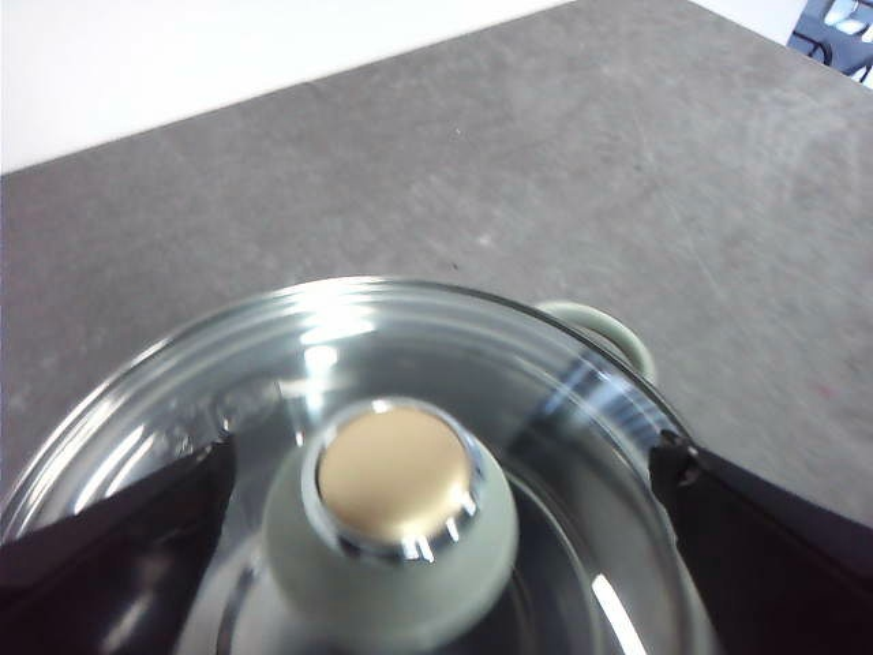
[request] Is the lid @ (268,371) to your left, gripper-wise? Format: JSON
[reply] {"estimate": true}
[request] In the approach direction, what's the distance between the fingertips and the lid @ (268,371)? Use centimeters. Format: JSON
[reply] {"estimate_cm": 11.2}
